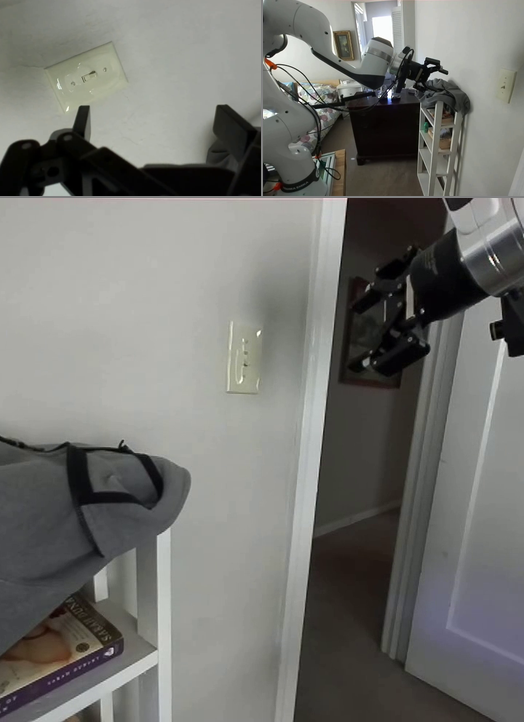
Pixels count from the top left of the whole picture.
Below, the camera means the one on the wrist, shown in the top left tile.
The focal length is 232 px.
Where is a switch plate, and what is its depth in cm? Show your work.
Pixel: (109, 77)
Edges: (54, 92), (120, 63)
Size in the image = sqrt((120 - 54)**2 + (92 - 63)**2) = 72 px
Actual size ~ 12.3 cm
Distance from the camera = focal length * actual size / size in the image = 232 * 12.3 / 72 = 39.6 cm
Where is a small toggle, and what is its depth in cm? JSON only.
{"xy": [89, 76], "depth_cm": 38.9}
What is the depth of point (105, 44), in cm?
39.9
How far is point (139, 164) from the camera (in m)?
0.43
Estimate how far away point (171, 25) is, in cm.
44.2
